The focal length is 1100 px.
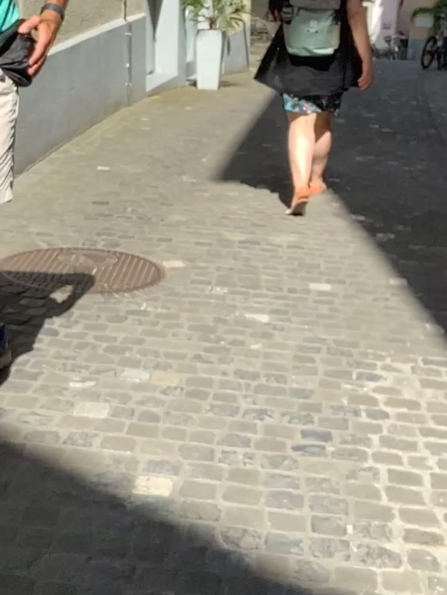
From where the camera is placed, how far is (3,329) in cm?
372

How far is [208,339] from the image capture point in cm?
380

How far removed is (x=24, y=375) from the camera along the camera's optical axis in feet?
11.2

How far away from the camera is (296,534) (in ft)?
8.58

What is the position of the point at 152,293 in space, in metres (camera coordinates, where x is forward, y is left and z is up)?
(4.24, 0.27, 0.02)

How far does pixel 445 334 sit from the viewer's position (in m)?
4.00

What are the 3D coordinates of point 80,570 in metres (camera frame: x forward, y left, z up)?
(2.40, 0.31, -0.59)

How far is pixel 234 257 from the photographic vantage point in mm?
4771

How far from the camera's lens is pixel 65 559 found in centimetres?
243

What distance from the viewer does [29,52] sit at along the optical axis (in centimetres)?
296

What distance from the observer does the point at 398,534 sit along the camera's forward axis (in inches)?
104

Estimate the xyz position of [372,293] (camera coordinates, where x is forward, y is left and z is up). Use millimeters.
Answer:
(4396, -593, 17)
